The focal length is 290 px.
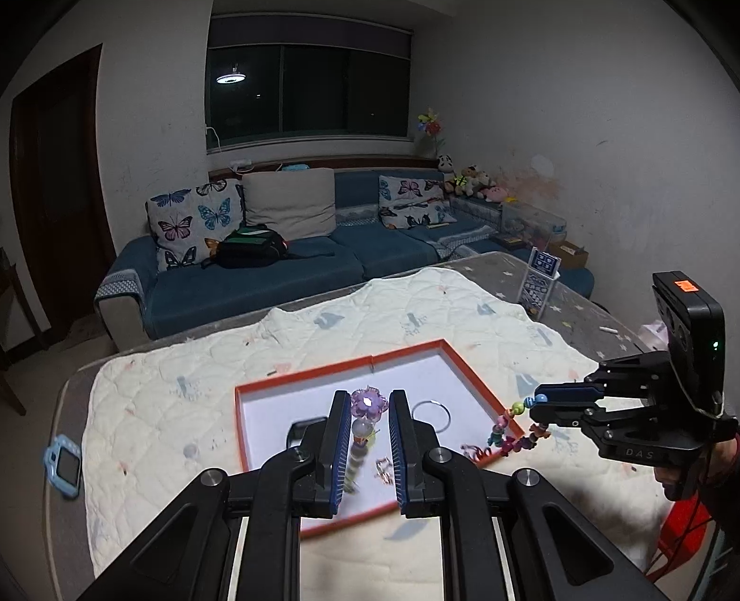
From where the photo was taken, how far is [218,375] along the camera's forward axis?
369mm

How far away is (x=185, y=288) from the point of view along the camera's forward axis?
1.235 meters

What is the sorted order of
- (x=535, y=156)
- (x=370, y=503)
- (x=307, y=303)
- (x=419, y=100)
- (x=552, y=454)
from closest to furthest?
(x=370, y=503), (x=552, y=454), (x=307, y=303), (x=535, y=156), (x=419, y=100)

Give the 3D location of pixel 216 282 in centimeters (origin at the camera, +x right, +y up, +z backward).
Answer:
(-74.8, 9.7, -128.3)

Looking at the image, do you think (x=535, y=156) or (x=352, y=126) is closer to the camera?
(x=535, y=156)

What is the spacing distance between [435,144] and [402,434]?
118.71 inches

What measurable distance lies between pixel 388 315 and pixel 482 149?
7.503ft

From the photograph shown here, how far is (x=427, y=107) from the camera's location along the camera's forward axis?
247.5 centimetres

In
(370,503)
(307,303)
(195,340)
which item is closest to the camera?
(370,503)

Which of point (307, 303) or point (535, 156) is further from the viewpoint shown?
point (535, 156)

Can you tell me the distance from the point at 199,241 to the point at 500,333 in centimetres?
162.8

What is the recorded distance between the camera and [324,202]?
1.863 metres

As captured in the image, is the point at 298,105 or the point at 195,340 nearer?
the point at 195,340

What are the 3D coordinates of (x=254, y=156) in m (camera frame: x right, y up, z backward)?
(-0.963, 1.223, -2.089)

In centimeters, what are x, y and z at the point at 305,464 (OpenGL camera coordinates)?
(-1.9, -4.7, -7.3)

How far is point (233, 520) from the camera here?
0.185ft

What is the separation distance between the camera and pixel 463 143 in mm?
2269

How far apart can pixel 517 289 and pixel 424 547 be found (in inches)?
23.48

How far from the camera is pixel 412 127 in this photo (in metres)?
2.769

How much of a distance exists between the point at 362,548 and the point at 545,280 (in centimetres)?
52.3

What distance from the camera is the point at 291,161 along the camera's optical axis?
7.018 ft

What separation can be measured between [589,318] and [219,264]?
1647 millimetres

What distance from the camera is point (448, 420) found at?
329 mm
